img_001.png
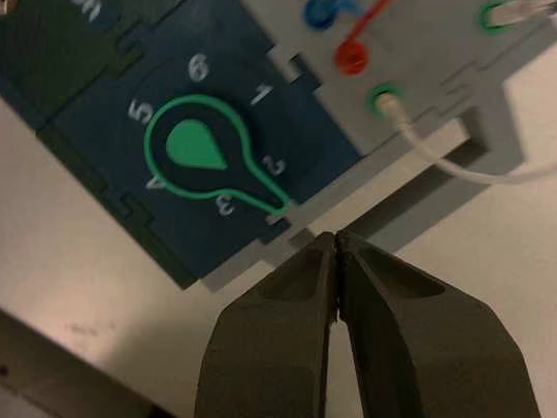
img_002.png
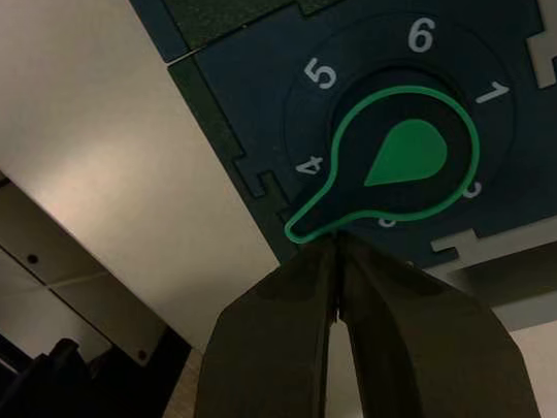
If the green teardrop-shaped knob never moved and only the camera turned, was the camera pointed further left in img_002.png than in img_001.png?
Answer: yes
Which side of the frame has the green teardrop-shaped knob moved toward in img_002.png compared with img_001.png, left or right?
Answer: right
